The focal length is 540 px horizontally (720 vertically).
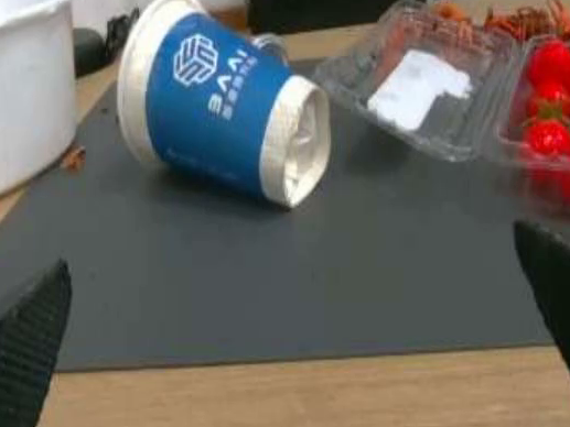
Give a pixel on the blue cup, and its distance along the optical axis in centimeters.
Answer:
[224,106], 30.2 centimeters

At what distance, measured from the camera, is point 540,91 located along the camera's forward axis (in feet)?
1.20

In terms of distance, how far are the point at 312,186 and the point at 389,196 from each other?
4.7 cm

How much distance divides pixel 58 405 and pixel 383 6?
1.944 ft

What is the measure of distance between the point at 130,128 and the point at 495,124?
21.6 cm

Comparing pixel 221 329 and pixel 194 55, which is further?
pixel 194 55

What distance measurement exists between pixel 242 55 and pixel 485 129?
0.464ft

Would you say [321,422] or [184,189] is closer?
[321,422]

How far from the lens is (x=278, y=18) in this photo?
679 mm

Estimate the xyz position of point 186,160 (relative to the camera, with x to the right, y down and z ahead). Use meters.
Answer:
(-0.061, -0.024, 0.327)

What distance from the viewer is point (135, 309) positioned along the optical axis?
25.3 cm

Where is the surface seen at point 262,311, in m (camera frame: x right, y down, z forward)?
(-0.010, 0.034, 0.245)

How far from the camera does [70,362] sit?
0.23m

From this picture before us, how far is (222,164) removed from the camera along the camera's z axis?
314 millimetres

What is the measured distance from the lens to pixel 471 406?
0.643ft

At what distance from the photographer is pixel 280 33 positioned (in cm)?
68.6

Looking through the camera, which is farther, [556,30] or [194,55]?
[556,30]

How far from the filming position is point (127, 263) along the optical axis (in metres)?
0.28
